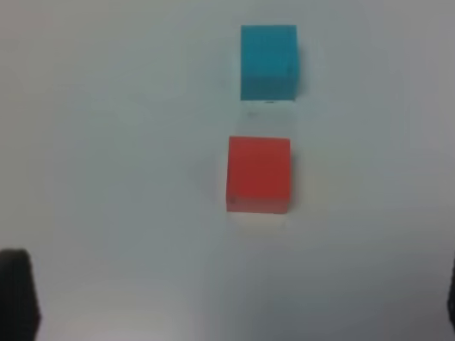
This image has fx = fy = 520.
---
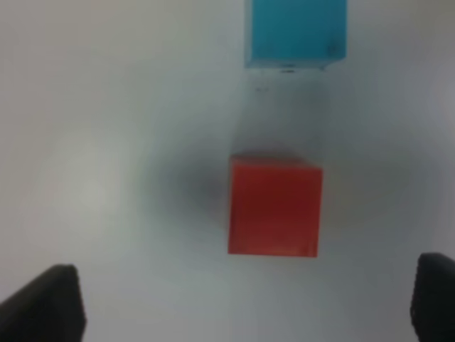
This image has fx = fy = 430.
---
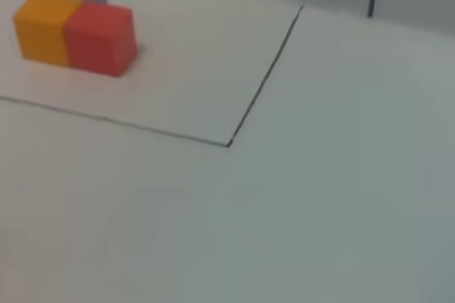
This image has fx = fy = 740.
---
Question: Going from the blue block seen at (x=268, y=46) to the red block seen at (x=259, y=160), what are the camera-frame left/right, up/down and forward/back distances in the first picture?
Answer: left by 9 mm, down by 77 mm, back by 32 mm

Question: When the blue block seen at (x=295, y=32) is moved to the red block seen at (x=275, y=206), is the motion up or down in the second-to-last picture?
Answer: down

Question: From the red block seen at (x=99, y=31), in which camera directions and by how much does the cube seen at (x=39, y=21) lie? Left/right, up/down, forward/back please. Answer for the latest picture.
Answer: left by 48 mm, up by 8 mm, forward by 3 mm

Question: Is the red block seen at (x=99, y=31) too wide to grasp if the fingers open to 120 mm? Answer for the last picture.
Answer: no

